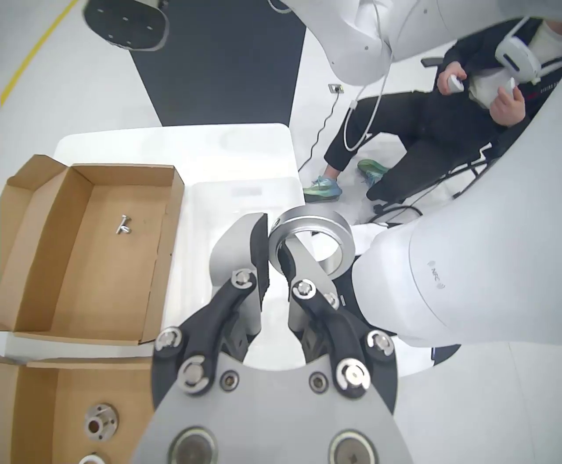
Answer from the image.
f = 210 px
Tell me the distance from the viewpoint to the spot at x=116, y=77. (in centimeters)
Approximately 162.6 cm
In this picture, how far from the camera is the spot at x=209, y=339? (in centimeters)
Approximately 6.8 cm
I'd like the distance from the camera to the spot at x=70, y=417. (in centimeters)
Approximately 29.8 cm
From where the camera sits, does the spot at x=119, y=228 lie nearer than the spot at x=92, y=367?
Nope
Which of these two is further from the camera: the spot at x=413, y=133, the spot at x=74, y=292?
The spot at x=413, y=133
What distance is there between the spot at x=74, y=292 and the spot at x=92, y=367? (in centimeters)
Approximately 16.7 cm
